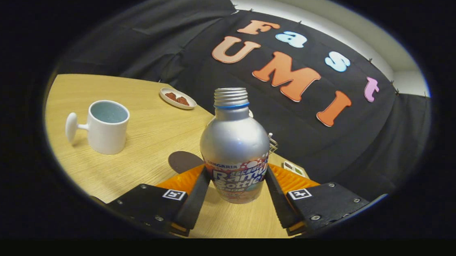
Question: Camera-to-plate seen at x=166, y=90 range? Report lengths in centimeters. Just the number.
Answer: 56.4

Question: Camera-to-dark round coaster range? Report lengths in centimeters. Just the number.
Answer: 27.7

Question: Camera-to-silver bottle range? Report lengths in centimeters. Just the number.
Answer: 9.8

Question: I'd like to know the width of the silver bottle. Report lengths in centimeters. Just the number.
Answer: 5.9

